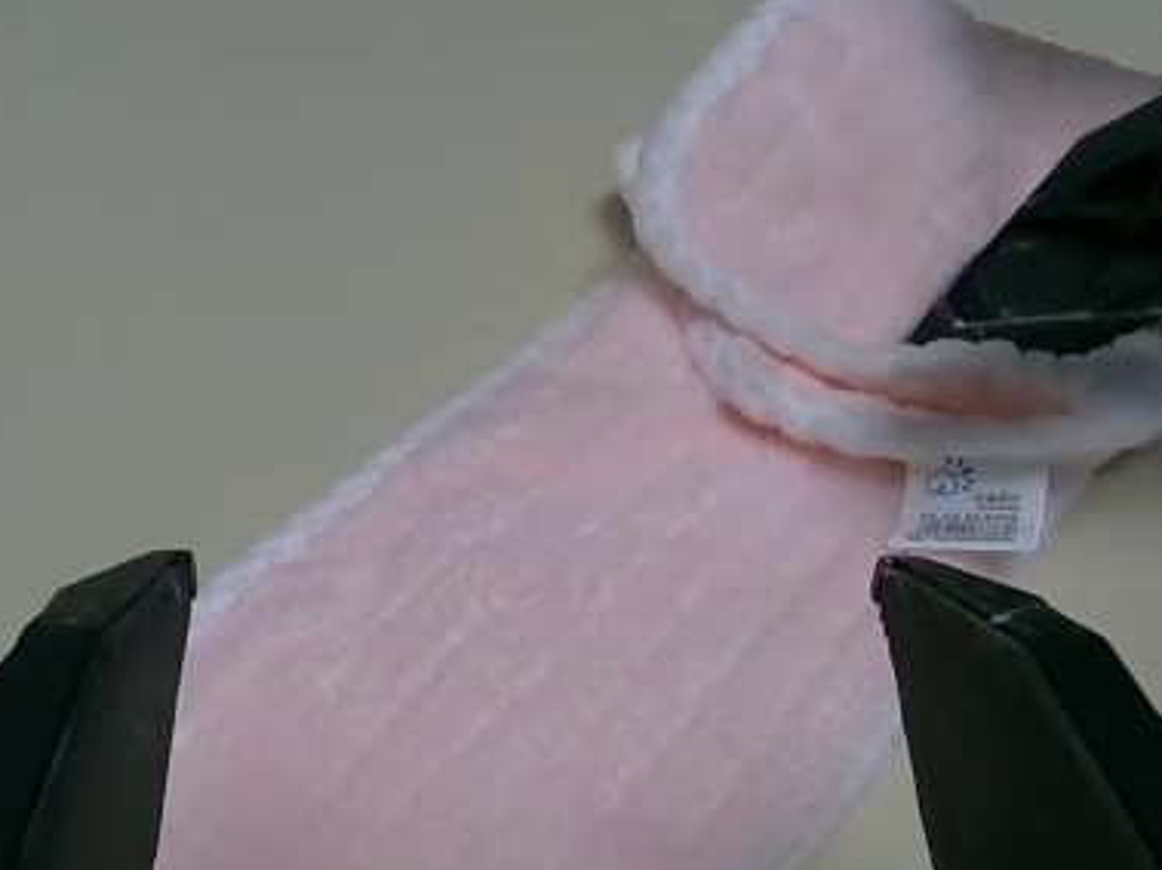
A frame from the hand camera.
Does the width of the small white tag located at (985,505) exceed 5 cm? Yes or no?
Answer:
no
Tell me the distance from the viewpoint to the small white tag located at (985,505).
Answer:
23.3 cm
